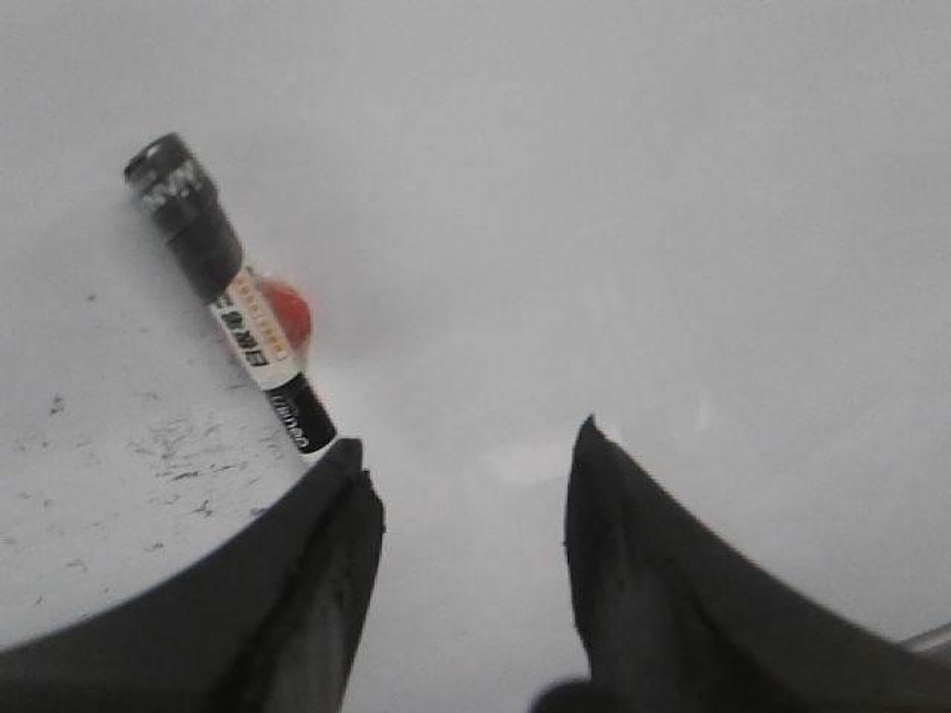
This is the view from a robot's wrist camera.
Determine if the marker is positioned left of the end effector. yep
Determine if the end effector, advanced 6 centimetres along its pointing direction, would still be short of the marker. yep
In the end effector frame, what up/down move lines me up with the marker, in cm? Round it. Don't use digits. up: four centimetres
